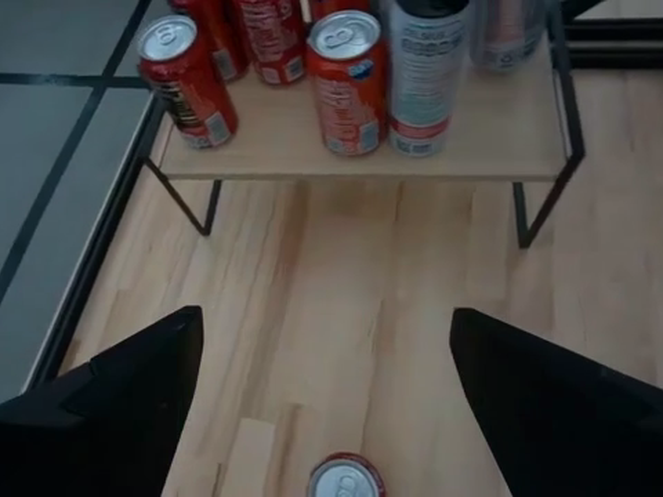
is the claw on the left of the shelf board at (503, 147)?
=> yes
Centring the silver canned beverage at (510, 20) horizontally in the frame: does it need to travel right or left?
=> left
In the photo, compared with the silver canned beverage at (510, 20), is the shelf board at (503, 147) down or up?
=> down
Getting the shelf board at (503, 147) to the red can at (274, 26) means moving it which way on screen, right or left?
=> left
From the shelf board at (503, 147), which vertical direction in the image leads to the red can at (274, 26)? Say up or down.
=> up
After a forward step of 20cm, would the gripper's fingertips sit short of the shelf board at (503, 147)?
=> yes
